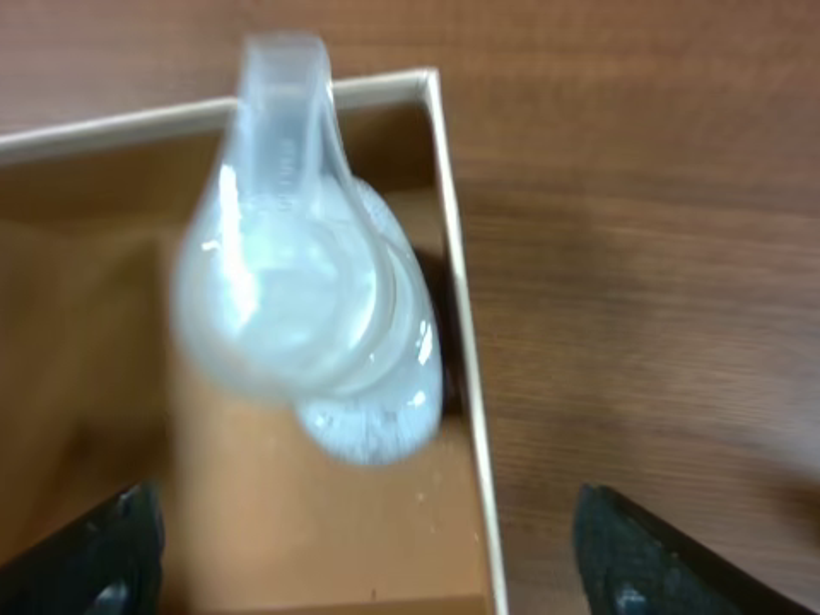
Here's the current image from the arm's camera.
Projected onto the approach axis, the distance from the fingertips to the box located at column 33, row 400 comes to 4.6 inches.
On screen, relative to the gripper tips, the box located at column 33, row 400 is higher.
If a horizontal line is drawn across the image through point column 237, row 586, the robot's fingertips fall above it.
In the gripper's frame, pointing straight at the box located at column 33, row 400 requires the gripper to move down.
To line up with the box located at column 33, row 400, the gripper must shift left.
